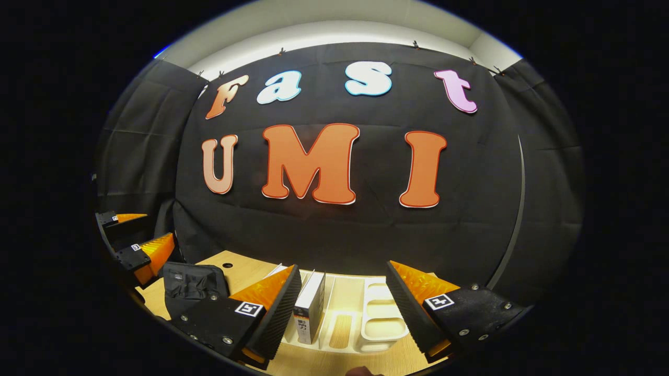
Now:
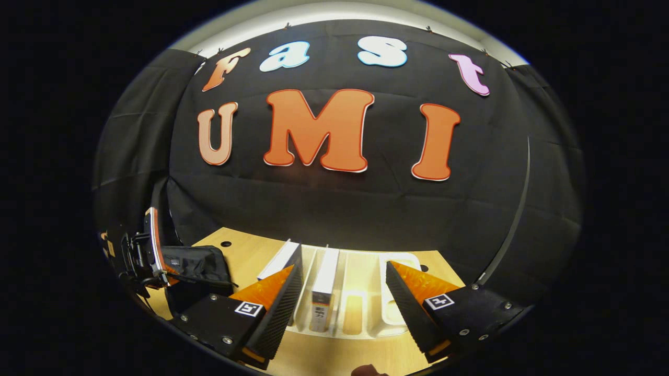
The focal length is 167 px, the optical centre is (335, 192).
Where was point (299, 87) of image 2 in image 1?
[292, 122]
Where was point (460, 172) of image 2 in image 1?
[449, 196]
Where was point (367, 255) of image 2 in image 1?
[355, 279]
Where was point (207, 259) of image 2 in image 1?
[209, 277]
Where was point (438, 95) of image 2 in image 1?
[423, 121]
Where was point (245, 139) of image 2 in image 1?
[245, 171]
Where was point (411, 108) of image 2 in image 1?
[396, 137]
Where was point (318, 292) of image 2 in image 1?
[298, 307]
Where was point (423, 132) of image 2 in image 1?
[408, 161]
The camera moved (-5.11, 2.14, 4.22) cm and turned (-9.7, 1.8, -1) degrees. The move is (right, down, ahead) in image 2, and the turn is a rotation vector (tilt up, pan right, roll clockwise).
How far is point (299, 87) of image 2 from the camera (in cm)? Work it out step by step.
In image 1: (292, 122)
Lens distortion: too large to triangulate
Estimated depth ≈ 45.9 cm
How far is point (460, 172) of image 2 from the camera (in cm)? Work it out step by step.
In image 1: (449, 196)
Lens distortion: too large to triangulate
Estimated depth ≈ 49.9 cm
